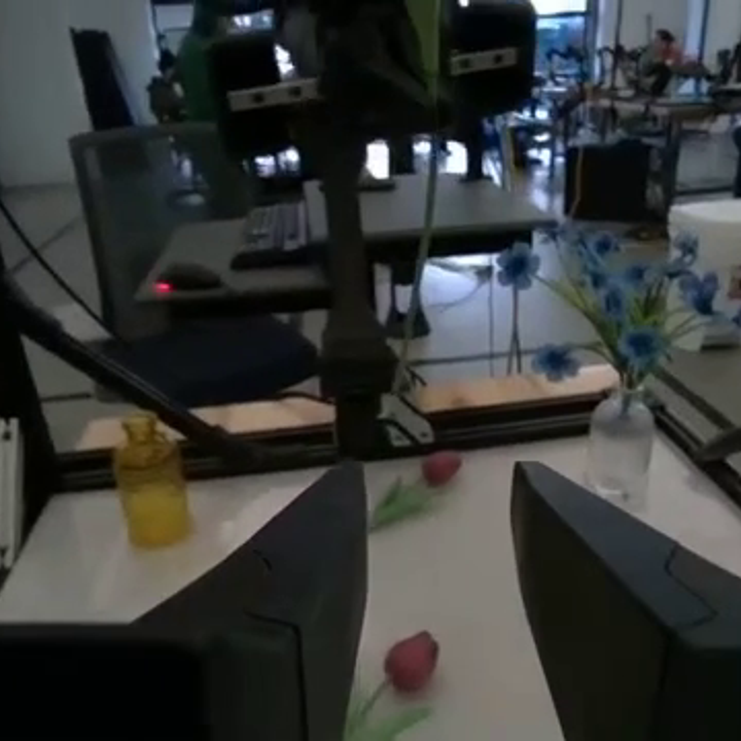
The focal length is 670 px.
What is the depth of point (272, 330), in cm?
154.3
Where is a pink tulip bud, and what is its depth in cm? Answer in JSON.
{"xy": [412, 655], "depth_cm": 48.9}
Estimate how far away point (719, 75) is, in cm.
454.3
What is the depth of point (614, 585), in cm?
7.0
